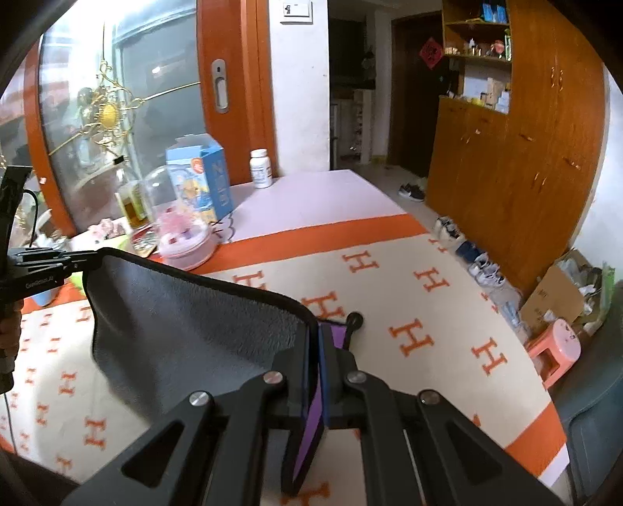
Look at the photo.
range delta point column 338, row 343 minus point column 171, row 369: 101mm.
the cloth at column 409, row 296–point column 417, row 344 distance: 79mm.
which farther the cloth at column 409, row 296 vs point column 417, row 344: The cloth at column 409, row 296.
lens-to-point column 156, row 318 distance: 171mm.
